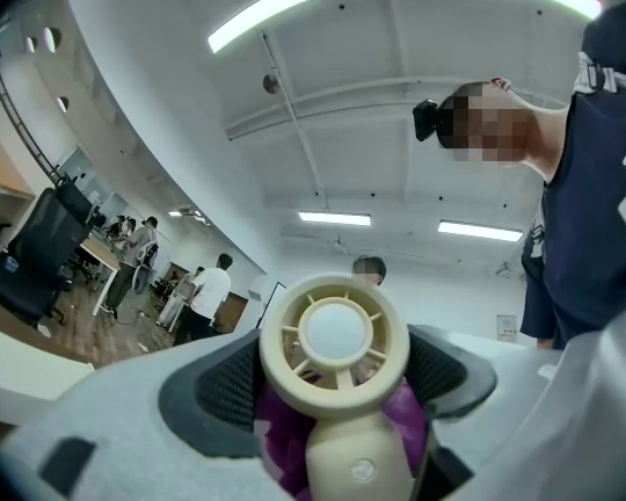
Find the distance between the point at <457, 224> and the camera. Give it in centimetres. 183.2 centimetres
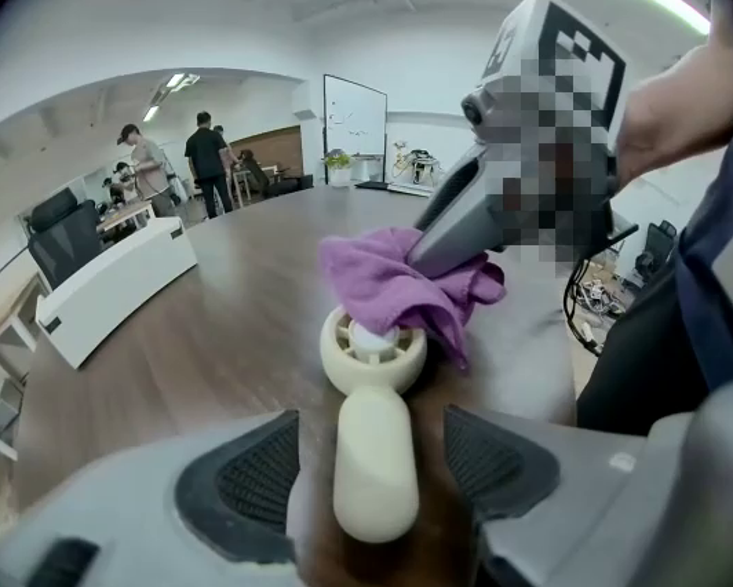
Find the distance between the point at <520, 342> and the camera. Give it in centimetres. 17.3 centimetres
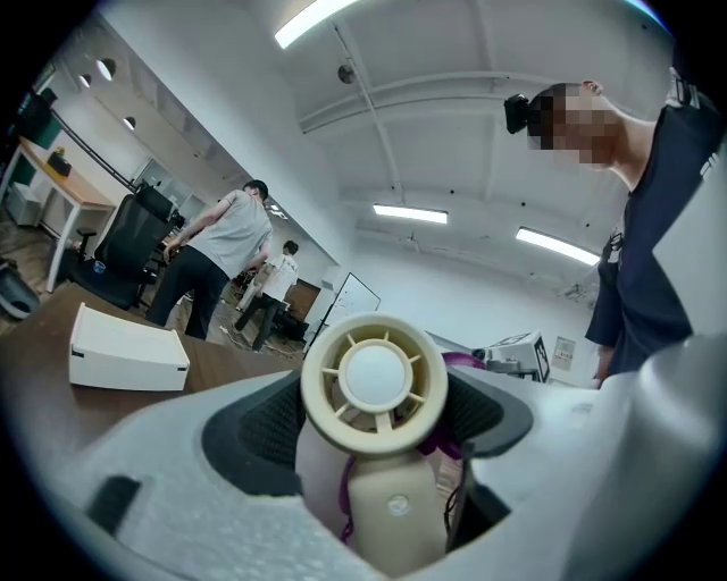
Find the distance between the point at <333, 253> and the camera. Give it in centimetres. 392.2 centimetres
